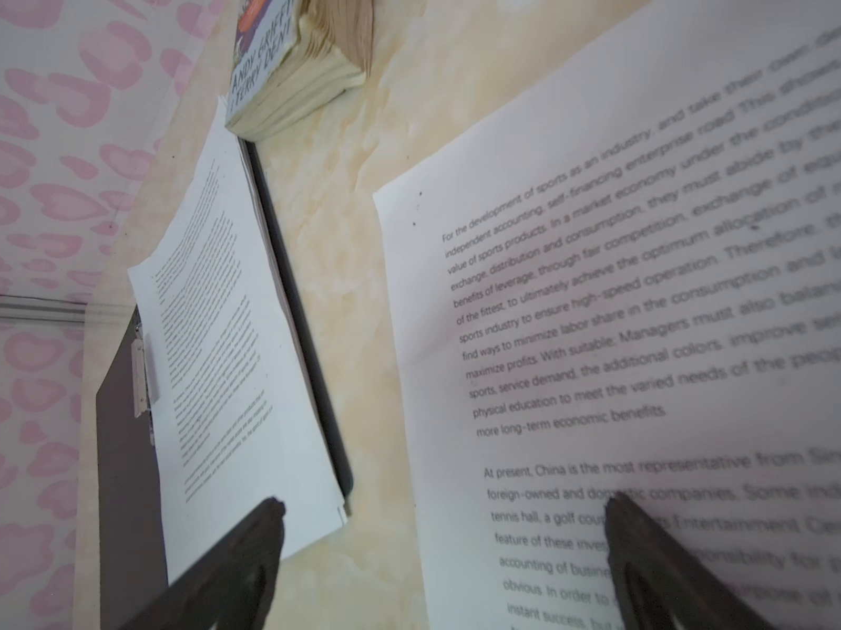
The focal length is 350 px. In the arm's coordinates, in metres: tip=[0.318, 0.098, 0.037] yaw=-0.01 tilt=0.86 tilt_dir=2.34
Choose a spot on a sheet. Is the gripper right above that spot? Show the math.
Sheet: pixel (707, 327)
Where the gripper would land: (498, 484)
Offset right in the picture ~ 0.060 m
Offset up in the picture ~ 0.047 m
Picture right, in the arm's axes = (cos(yaw), sin(yaw)) = (cos(-0.01), sin(-0.01)) = (1.000, -0.010)
Picture up, in the arm's axes = (-sin(yaw), cos(yaw)) = (0.010, 1.000)
Move = offset right * picture right + offset up * picture up = 0.060 * (1.000, -0.010) + 0.047 * (0.010, 1.000) = (0.060, 0.046) m
Target = tip + move = (0.318, 0.098) + (0.060, 0.046) = (0.378, 0.144) m
Length of the move = sqrt(0.060**2 + 0.046**2) = 0.076 m
Lined up (within 0.02 m)? 0.076 >= 0.02, so no
